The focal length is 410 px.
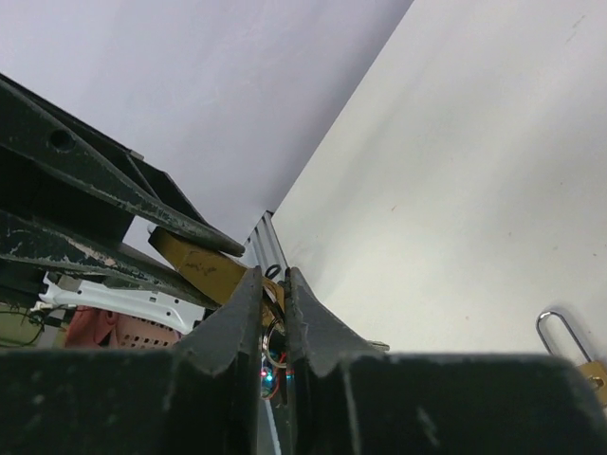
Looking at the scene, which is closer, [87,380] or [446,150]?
[87,380]

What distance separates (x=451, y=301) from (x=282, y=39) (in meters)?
0.517

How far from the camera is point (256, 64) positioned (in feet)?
2.308

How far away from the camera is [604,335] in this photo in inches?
11.71

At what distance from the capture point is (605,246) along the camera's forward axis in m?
0.317

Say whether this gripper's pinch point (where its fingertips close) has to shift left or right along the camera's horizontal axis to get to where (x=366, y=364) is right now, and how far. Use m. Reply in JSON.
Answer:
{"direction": "right", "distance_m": 0.017}

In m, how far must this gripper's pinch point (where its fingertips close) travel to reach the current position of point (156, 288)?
0.052

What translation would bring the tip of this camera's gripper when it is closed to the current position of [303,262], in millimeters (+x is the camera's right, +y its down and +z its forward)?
(9, 39, 518)

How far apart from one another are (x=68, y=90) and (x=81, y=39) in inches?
3.31

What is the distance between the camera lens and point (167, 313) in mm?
506

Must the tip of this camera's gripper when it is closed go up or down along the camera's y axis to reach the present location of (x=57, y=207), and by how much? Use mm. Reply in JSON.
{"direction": "up", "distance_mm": 25}

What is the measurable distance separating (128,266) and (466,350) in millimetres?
325

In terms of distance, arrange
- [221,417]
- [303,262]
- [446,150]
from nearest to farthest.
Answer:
[221,417] < [446,150] < [303,262]

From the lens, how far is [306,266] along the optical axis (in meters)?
0.655

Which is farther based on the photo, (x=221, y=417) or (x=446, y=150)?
(x=446, y=150)

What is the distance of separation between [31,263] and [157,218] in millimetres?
51

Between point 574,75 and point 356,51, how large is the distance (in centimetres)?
41.8

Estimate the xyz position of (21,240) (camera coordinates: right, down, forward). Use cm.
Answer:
(-10.5, 0.5, 14.5)

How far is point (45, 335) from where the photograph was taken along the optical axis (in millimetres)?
817

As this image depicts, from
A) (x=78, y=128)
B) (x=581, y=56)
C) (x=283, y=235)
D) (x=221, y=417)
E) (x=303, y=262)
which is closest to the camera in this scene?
(x=221, y=417)

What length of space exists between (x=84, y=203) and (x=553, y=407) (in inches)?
6.66

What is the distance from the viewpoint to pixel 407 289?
46.3 centimetres

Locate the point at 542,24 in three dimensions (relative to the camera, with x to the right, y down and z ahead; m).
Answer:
(0.250, -0.213, 0.444)

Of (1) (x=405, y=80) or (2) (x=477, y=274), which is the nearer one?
(2) (x=477, y=274)

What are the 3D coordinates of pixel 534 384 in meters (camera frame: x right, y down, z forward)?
(0.019, 0.013, 0.034)

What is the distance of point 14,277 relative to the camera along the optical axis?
44.4 cm

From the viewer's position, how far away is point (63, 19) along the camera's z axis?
0.590m
